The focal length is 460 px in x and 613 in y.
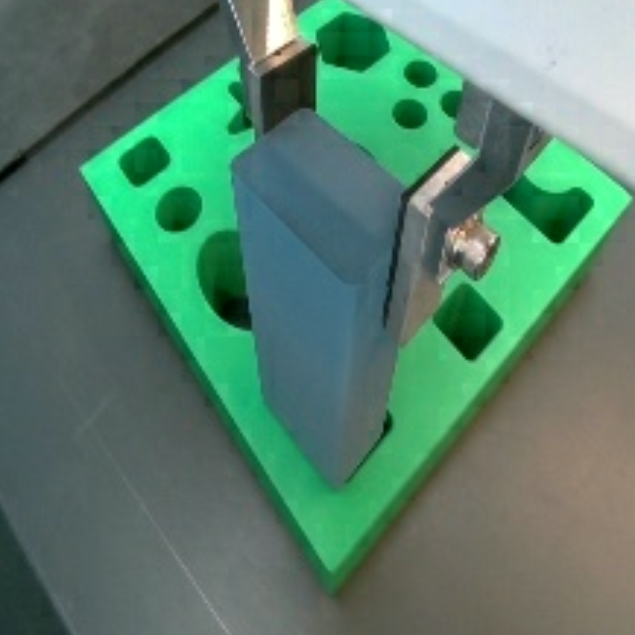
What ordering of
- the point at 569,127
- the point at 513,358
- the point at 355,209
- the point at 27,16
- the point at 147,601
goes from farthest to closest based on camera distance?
the point at 27,16, the point at 513,358, the point at 147,601, the point at 355,209, the point at 569,127

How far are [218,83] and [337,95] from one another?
0.260 ft

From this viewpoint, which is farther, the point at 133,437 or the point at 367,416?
the point at 133,437

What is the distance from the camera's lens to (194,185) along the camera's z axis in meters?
0.267

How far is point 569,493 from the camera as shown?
24.0 centimetres

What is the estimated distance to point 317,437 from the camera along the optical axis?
175mm

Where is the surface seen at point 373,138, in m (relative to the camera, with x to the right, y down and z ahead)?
(0.034, -0.081, 0.280)

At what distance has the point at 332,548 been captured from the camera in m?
0.184

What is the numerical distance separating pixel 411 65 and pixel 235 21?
0.215 metres

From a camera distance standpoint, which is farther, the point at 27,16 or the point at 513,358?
the point at 27,16

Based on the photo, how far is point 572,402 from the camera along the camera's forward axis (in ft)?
0.857

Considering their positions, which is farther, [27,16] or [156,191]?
[27,16]

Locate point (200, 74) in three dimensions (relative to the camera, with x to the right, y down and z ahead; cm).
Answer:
(-9.8, -15.2, 38.6)

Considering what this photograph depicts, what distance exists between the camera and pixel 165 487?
245 mm

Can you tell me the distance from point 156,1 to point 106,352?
244 mm

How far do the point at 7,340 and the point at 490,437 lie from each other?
0.295 metres

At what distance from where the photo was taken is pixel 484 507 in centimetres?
23.8

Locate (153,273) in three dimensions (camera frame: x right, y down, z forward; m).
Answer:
(-0.087, -0.017, 0.242)

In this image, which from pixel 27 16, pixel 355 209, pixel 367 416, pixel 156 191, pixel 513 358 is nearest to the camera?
pixel 355 209

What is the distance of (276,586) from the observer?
0.223m

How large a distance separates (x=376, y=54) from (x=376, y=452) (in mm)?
240

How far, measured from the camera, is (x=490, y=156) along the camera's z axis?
9.7 centimetres

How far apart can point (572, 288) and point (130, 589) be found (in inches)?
10.75
